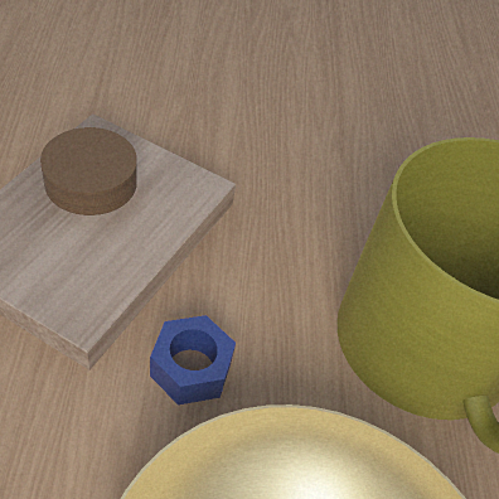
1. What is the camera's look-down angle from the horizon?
49 deg
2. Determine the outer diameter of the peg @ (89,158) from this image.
4.6cm
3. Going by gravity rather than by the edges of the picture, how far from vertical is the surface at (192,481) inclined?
40 deg
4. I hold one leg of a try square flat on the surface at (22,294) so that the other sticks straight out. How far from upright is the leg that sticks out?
0 deg
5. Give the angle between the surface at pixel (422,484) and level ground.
68 deg
